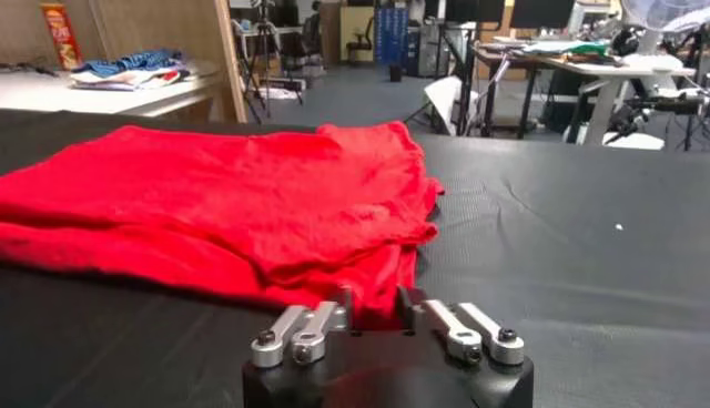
Q: Tell me the distance from the viewpoint to the spot at pixel 372,238. Measure in cm.
A: Approximately 27.5 centimetres
Q: From the viewpoint of this shot, is the spot at pixel 233,192 under 30 centimetres away? True or false?
A: False
Q: need distance the spot at pixel 561,94 to the spot at pixel 229,48
Measure in cm.
A: Approximately 335.1 centimetres
Q: I need the actual distance from the spot at pixel 544,62 to the spot at pixel 662,160, not the on-screen one. Measure in cm.
A: Approximately 132.7 centimetres
Q: Taking 80 centimetres as the threshold, is the spot at pixel 229,48 beyond it from the camera? True or false?
A: True
